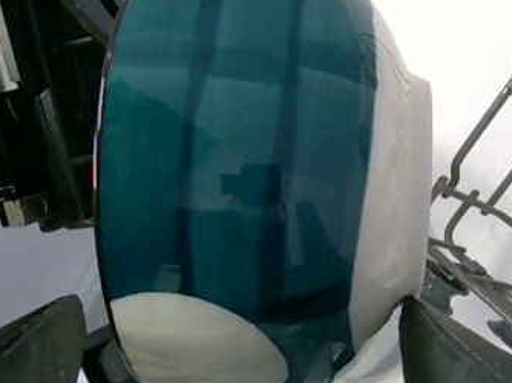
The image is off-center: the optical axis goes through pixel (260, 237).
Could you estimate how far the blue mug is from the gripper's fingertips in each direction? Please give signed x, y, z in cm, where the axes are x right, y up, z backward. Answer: [0.6, 3.6, 3.7]
